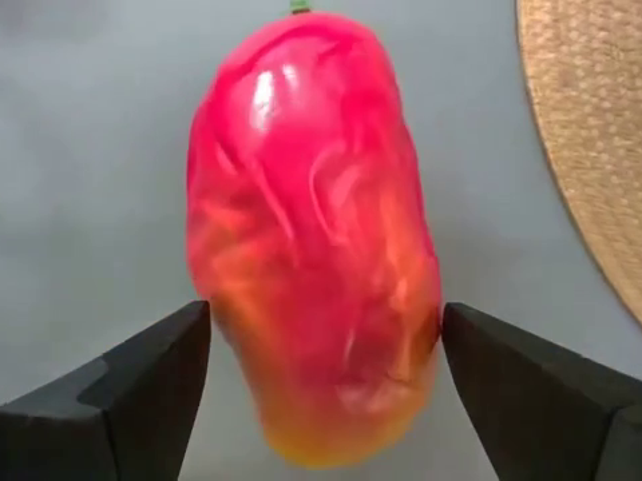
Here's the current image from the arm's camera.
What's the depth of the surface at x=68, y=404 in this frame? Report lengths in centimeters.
Approximately 5.6 centimeters.

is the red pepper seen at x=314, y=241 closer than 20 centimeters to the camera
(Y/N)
Y

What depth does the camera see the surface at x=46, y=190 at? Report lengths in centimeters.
About 14.3 centimeters.

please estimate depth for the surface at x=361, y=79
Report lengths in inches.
I'd say 3.7 inches.

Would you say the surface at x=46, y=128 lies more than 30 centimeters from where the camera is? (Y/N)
N

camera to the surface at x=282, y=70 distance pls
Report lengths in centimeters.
Roughly 9.4 centimeters from the viewpoint.

